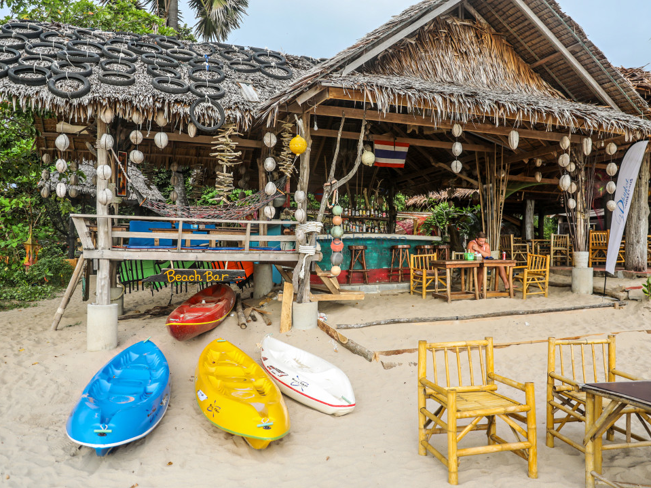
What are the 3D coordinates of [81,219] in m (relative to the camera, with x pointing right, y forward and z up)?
(-3.48, 6.23, 0.35)

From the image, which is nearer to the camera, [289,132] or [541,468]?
[541,468]

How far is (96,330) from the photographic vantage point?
6.16 m

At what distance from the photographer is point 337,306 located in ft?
25.3

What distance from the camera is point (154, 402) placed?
4.31m

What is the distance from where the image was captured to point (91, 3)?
41.6 feet

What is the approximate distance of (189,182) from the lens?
13872 millimetres

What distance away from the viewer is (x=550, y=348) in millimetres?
3397

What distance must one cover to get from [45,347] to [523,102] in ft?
26.6

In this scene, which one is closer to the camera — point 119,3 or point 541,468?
point 541,468

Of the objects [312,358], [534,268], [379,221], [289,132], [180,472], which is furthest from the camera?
[379,221]

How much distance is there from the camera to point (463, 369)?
522cm

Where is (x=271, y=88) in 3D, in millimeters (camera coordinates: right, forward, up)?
(-905, 7298, 2642)

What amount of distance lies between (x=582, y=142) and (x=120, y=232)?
8132mm

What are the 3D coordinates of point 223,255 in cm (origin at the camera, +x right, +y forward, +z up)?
(-152, 647, -17)

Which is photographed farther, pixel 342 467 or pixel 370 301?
pixel 370 301

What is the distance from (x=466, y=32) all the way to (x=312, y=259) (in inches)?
198

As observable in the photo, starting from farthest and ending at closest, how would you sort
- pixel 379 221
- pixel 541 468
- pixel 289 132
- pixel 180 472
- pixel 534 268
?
pixel 379 221, pixel 534 268, pixel 289 132, pixel 180 472, pixel 541 468

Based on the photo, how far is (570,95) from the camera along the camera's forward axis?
26.9 feet

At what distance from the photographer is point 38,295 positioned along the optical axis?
10641mm

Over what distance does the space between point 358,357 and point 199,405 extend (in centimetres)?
206

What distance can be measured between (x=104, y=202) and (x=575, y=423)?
6388 mm

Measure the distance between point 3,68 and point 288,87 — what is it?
3.92 metres
